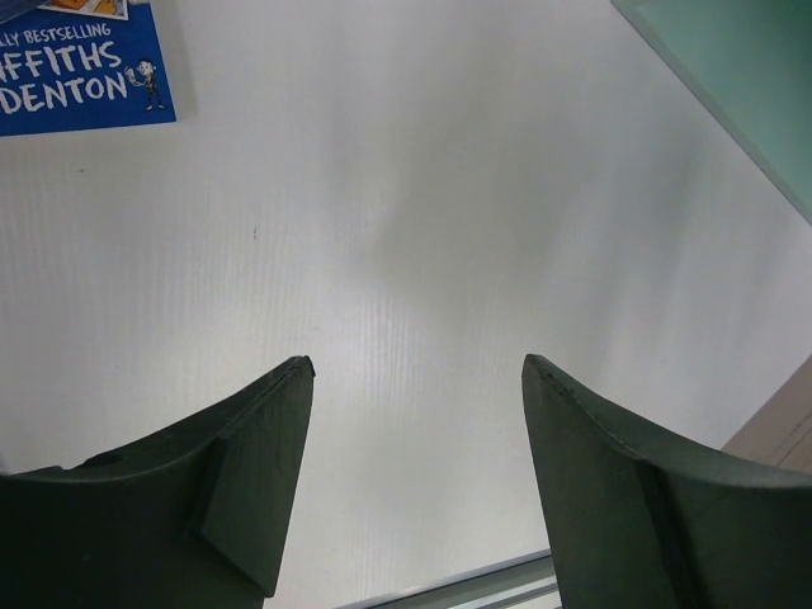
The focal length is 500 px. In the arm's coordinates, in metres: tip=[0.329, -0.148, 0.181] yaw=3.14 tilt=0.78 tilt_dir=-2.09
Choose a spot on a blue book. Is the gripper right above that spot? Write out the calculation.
Blue book: at (80, 60)
Spot straight below the gripper: (298, 287)
Offset right in the picture ≈ -0.093 m
Offset up in the picture ≈ 0.111 m
Picture right, in the arm's axes = (cos(yaw), sin(yaw)) = (cos(3.14), sin(3.14)) = (-1.000, 0.002)
Picture up, in the arm's axes = (-sin(yaw), cos(yaw)) = (-0.002, -1.000)
Move = offset right × picture right + offset up × picture up = -0.093 × (-1.000, 0.002) + 0.111 × (-0.002, -1.000) = (0.093, -0.111) m
Target = tip + move = (0.329, -0.148) + (0.093, -0.111) = (0.422, -0.259) m
Length of the move = √(0.093² + (-0.111)²) = 0.145 m
Lined up (within 0.02 m)? 0.145 ≥ 0.02, so no
